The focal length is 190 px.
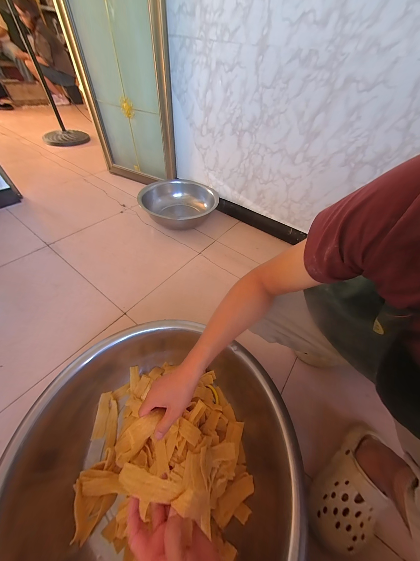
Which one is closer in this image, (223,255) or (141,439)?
(141,439)

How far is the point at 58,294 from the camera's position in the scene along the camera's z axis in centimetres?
74.8

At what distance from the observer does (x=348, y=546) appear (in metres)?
0.38

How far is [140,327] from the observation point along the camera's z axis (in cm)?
52.5

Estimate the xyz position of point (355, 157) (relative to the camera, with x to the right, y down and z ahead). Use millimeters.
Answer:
(542, -457, 694)

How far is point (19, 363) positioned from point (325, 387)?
964mm

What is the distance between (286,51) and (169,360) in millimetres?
1102

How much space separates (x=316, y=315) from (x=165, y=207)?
1064mm

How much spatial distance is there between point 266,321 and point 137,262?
2.296 feet

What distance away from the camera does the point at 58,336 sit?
0.65 meters

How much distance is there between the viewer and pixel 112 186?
130.2cm

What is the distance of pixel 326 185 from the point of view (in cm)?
79.0

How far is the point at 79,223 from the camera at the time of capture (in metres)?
1.03

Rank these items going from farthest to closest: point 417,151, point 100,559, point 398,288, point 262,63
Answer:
1. point 262,63
2. point 417,151
3. point 100,559
4. point 398,288

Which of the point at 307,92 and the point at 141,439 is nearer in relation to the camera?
the point at 141,439

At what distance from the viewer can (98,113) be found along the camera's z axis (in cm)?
117.8

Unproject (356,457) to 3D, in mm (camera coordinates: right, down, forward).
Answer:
(351, 422, 448)

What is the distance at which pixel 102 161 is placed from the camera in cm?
149.2

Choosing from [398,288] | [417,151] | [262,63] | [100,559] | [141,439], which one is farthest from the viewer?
[262,63]

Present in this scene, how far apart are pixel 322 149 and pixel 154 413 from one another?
1016 mm

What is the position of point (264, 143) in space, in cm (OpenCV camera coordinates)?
(24.3, -61.4, 83.7)

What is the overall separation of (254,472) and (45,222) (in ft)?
4.56

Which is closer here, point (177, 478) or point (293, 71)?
point (177, 478)
